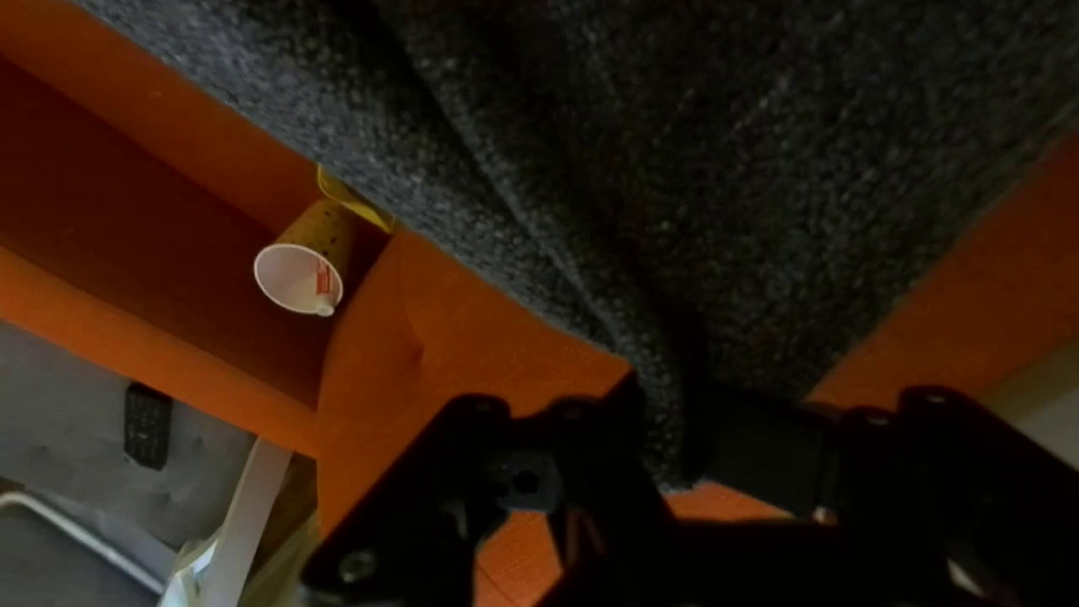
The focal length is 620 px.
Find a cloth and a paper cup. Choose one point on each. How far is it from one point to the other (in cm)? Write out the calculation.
Cloth: at (702, 167), depth ≈ 12.6 cm
Paper cup: at (301, 266), depth ≈ 64.1 cm
Offset across the image ≈ 28.4 cm
Depth offset = 64.1 − 12.6 = 51.5 cm
Straight-line distance = √(offset across the image² + depth offset²) = √(28.4² + 51.5²) = 58.8 cm
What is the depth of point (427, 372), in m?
0.473
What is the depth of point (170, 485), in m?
1.001
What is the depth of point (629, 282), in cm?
12.4
